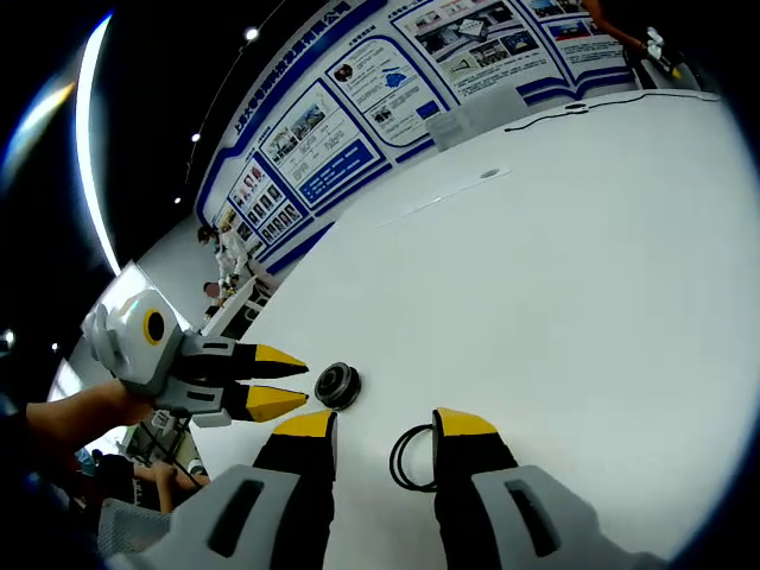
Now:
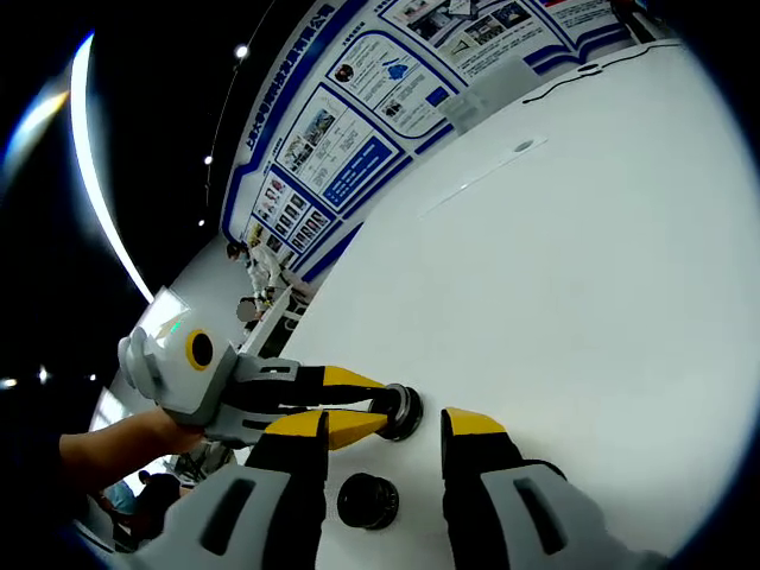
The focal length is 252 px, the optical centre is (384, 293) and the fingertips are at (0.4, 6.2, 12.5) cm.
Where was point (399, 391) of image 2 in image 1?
[343, 368]
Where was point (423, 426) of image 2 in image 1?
[360, 403]
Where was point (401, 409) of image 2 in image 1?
[341, 384]
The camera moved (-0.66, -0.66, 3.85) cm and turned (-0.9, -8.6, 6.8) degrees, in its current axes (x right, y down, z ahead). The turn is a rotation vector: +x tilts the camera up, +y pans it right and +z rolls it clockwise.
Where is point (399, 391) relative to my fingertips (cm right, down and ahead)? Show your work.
Same point in image 1: (343, 368)
Lens distortion: small
With the camera's turn undone = (343, 368) rotated by (0.9, 8.6, -6.8) degrees = (390, 365)
Shift in y = 365 - 391 = -26 px
Pixels from centre = 365 - 293 = 72 px
Depth = (focal length * move down - pixels from centre * move ahead) / shift = (252 * (-0.66) - 72 * 3.85) / (-26) = (-166.32 - 277.2) / (-26) = -443.52 / (-26) = 17.1 cm
Right of the camera ≈ 1.1 cm
Down from the camera ≈ 7.0 cm
Offset = (right, down, depth) - fingertips = (1.1, 7.0, 17.1) - (0.4, 6.2, 12.5) = (0.7, 0.8, 4.6) cm
If I closed now, would that point be between the fingertips? no
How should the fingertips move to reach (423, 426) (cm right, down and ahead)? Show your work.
Same point in image 1: (360, 403)
Lens distortion: too large to triangulate
Estimated depth ≈ 15.5 cm
Right of the camera ≈ 2.7 cm
Down from the camera ≈ 9.2 cm
Offset = (right, down, depth) - fingertips = (2.7, 9.2, 15.5) - (0.4, 6.2, 12.5) = (2.3, 3.0, 3.0) cm
If I closed now, would that point be between the fingertips? no
